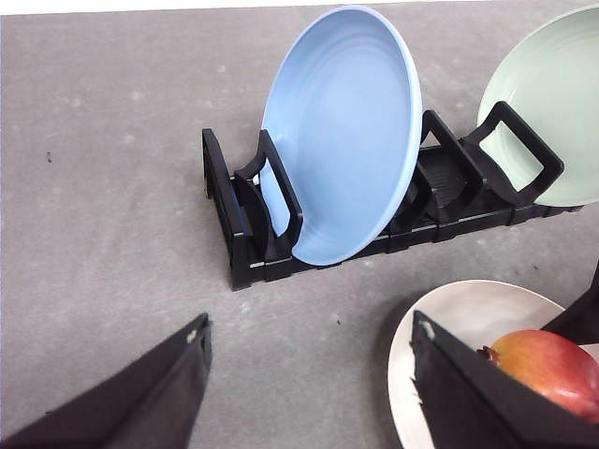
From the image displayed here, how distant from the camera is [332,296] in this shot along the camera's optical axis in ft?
1.246

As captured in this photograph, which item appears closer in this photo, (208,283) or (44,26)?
(208,283)

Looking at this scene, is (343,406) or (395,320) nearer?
(343,406)

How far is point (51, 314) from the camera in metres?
0.334

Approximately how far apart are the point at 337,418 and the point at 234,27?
1.828 feet

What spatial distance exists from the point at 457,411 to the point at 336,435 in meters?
0.246

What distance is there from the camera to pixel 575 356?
0.264 meters

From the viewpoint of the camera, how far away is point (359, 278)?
39.6 centimetres

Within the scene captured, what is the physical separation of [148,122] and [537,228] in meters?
0.449

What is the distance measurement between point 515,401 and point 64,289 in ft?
1.179

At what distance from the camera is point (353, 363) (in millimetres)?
345

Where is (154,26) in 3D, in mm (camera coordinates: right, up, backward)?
(-223, 280, -607)

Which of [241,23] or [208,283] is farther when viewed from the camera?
[241,23]

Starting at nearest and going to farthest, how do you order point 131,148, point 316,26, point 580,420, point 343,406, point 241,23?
point 580,420 → point 343,406 → point 316,26 → point 131,148 → point 241,23

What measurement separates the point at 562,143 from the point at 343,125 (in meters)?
0.256

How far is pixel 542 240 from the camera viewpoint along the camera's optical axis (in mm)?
457

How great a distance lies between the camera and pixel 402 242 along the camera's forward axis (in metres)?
0.413

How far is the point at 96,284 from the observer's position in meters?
0.355

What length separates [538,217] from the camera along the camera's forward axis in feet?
1.568

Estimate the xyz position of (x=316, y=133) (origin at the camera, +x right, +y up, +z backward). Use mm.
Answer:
(5, 84, -393)

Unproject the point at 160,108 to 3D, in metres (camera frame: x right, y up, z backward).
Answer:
(-0.178, 0.136, -0.502)

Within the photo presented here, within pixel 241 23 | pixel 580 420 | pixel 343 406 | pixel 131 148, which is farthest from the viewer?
pixel 241 23

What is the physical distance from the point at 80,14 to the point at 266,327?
536 mm
